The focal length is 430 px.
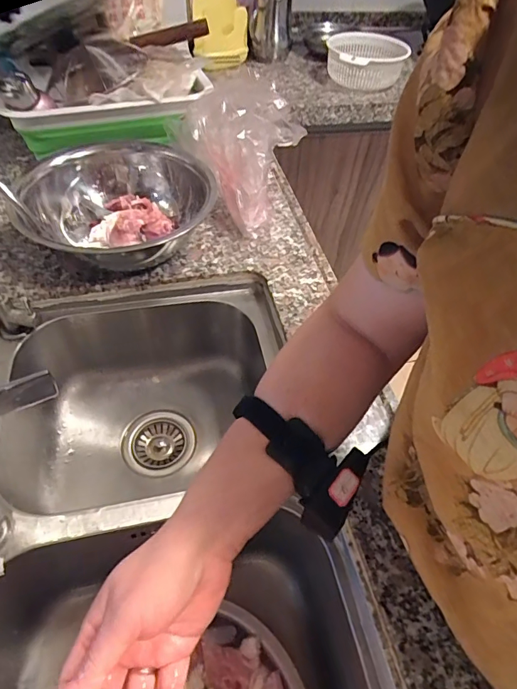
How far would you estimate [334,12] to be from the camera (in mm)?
1461

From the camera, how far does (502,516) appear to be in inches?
8.90

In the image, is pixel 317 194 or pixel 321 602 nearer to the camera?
pixel 321 602

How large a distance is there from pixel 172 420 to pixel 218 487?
16.23 inches

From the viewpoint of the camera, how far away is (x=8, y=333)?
59.1 cm

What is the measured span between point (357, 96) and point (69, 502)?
1.124 metres

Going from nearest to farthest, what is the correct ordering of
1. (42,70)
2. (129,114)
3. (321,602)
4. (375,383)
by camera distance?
(375,383), (321,602), (129,114), (42,70)

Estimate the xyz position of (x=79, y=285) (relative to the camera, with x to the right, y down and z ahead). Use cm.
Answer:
(-25.4, -8.4, 60.5)

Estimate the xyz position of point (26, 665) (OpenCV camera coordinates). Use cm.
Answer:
(-26.3, 36.4, 48.4)

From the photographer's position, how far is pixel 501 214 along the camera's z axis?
0.601 ft

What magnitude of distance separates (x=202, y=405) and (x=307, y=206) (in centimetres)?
83.1

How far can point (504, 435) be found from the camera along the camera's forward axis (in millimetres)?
188

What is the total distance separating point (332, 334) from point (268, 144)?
0.439 m

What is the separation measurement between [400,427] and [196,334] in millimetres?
442

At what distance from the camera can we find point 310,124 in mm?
1051

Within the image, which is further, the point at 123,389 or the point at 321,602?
the point at 123,389

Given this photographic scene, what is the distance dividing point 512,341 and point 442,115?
111 millimetres

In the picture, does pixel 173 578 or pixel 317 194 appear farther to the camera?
pixel 317 194

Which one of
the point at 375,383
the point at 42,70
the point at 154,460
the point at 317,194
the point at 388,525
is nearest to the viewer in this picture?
the point at 375,383

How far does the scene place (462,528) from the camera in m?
0.241

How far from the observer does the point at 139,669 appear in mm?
287

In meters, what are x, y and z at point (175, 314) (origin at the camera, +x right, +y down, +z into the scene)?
(-0.127, -0.047, 0.658)

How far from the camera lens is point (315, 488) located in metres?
0.324
